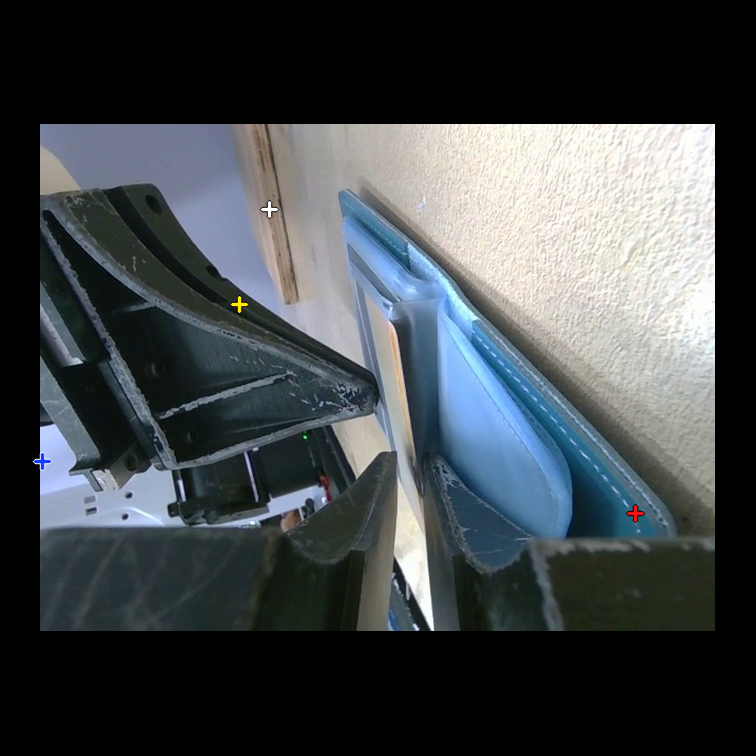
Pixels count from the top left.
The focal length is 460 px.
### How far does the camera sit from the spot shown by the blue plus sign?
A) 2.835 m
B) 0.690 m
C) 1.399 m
B

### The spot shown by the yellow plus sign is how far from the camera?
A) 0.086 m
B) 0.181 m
B

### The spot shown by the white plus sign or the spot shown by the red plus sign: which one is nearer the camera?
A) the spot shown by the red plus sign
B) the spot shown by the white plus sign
A

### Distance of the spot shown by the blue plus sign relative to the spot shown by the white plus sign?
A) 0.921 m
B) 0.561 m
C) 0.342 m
B

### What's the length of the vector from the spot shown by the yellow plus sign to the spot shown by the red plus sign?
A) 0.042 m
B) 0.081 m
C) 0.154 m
C

